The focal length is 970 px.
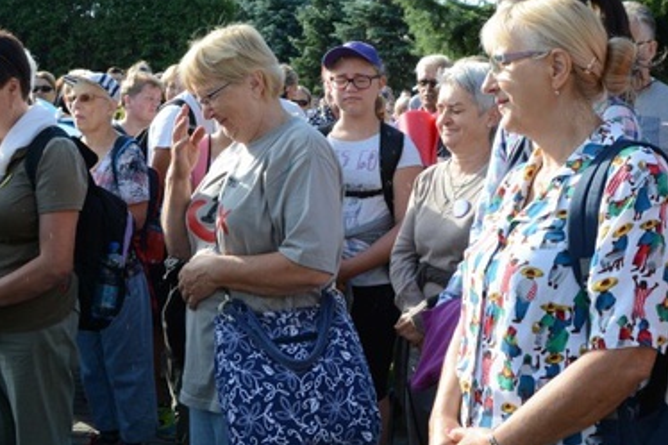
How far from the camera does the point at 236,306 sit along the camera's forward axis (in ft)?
10.4

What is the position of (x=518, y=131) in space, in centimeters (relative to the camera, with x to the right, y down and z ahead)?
(44, -22, 228)

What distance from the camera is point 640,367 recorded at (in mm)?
1984

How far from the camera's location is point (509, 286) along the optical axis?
82.9 inches

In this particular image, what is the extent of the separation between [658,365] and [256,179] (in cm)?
156

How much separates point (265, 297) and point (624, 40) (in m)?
1.45

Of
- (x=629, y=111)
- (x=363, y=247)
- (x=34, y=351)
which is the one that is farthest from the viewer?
(x=363, y=247)

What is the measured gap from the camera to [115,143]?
5986mm

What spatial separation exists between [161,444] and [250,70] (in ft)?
12.1

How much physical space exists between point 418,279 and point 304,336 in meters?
1.18

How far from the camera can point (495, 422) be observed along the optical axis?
86.0 inches

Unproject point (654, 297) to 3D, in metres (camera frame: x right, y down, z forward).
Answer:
(0.66, 0.15, 1.97)

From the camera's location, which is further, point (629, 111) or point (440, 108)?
point (440, 108)

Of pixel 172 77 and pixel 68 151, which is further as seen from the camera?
pixel 172 77

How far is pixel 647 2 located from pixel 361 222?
292 inches

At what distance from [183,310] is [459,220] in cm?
128

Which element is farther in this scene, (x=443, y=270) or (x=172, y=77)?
(x=172, y=77)

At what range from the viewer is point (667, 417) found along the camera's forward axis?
2026mm

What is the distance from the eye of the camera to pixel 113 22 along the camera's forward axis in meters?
32.1

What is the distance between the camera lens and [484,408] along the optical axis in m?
2.23

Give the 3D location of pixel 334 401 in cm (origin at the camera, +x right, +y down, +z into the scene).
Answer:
(0, 56, 310)

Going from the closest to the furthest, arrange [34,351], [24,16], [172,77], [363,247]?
[34,351], [363,247], [172,77], [24,16]

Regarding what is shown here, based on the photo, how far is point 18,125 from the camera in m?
3.90
